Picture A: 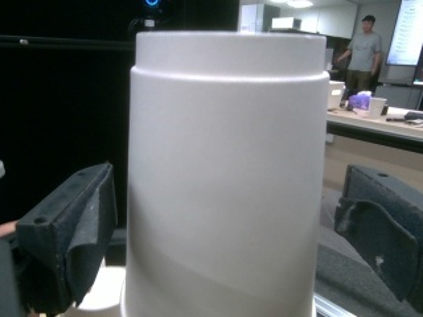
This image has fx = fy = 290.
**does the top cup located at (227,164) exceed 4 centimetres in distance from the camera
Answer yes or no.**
yes

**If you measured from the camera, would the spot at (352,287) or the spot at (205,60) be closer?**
the spot at (205,60)

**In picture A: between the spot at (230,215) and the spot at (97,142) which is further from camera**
the spot at (97,142)

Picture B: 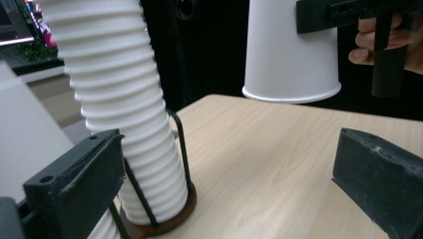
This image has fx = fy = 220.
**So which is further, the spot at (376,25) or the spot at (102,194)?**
the spot at (376,25)

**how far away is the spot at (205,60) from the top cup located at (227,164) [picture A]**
2.3 centimetres

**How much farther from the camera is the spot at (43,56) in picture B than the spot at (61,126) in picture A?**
61.8 centimetres

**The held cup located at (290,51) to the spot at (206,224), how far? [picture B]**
21.6 centimetres

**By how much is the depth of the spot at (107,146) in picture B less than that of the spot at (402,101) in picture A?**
379.1 centimetres

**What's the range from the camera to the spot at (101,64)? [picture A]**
117.3 centimetres

